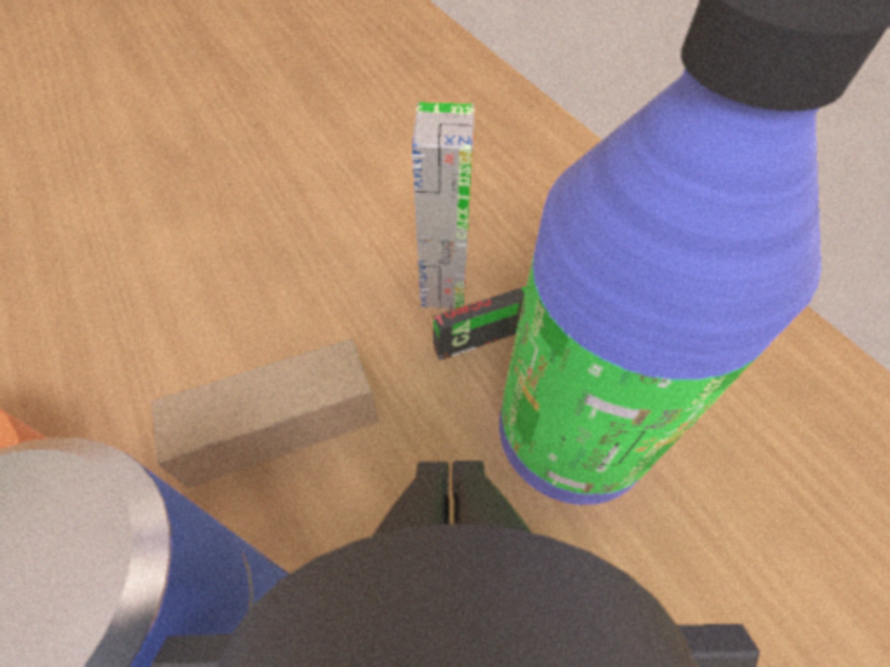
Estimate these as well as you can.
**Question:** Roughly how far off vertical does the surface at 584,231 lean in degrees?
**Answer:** 30

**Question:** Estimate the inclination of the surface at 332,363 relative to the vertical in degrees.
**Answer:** 90

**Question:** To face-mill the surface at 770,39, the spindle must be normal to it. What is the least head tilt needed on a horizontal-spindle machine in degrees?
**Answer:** 0

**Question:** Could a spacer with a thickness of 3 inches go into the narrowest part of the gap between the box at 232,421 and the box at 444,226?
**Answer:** no

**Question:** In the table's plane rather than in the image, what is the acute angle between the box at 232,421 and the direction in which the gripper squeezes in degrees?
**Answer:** 21

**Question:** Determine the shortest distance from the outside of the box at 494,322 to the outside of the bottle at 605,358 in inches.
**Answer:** 1

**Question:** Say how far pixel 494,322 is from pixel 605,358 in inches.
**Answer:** 5

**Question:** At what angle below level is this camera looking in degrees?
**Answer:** 56

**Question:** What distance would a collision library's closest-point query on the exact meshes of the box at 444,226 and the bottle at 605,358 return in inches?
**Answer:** 2

